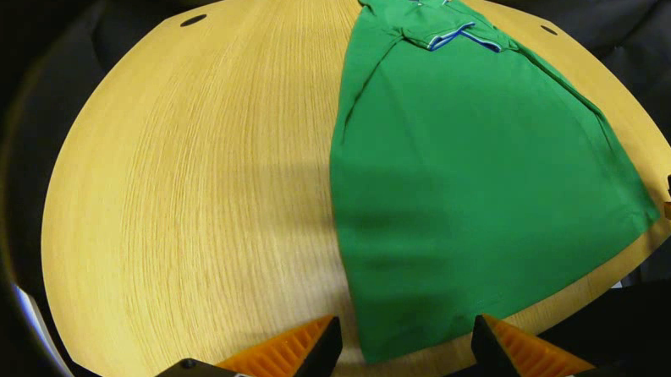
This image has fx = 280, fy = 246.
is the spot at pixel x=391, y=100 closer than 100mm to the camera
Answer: Nope.
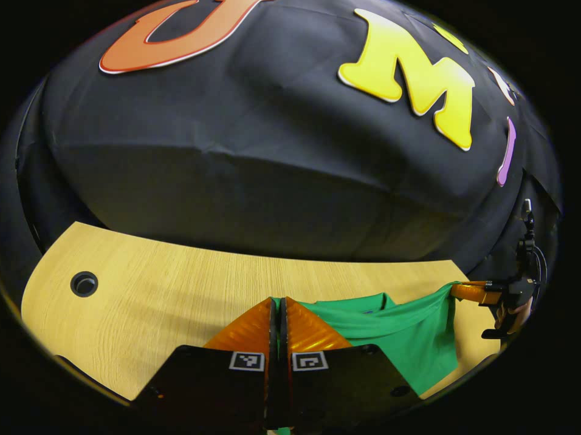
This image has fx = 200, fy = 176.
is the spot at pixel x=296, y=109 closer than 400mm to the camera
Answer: Yep.
